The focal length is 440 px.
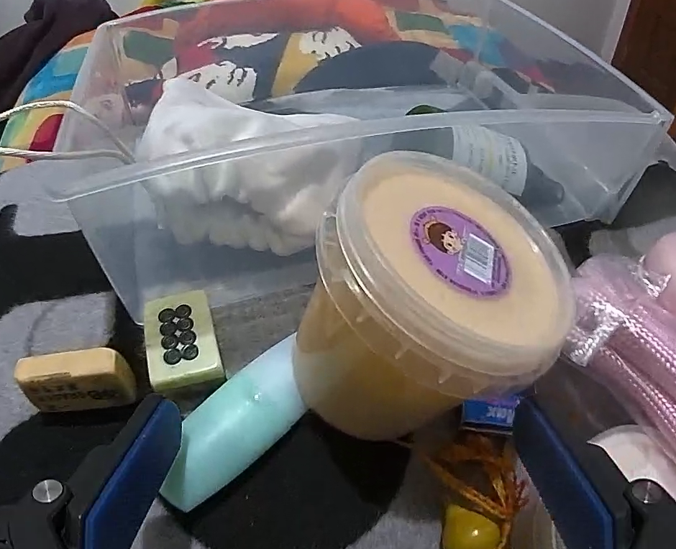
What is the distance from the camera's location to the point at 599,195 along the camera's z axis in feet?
0.650

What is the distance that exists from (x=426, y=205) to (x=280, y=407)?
75 mm

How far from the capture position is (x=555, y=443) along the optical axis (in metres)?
0.082

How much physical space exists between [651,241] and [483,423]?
17.7 cm

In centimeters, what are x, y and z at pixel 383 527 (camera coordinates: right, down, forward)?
(1.3, 7.6, 11.7)

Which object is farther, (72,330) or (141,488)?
(72,330)

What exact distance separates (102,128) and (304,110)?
151mm

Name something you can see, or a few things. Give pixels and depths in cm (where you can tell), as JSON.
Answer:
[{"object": "clear plastic storage bin", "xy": [564, 131]}, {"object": "white bunched cloth", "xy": [233, 174], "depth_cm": 12.0}, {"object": "mint-green smooth tube", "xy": [233, 432], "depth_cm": 12.3}]

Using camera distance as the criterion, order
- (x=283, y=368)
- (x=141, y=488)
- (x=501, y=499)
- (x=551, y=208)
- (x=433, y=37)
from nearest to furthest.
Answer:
(x=141, y=488) → (x=501, y=499) → (x=283, y=368) → (x=551, y=208) → (x=433, y=37)

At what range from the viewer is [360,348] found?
0.098 m

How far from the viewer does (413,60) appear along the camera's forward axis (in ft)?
0.902

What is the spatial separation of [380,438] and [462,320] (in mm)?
61

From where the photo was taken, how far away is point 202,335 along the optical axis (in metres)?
0.142

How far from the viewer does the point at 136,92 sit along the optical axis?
22.4 centimetres

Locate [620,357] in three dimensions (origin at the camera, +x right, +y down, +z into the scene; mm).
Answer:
(86, 25, 114)

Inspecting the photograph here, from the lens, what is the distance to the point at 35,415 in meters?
0.128

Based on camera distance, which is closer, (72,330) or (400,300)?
(400,300)

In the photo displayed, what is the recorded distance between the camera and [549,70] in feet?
0.741
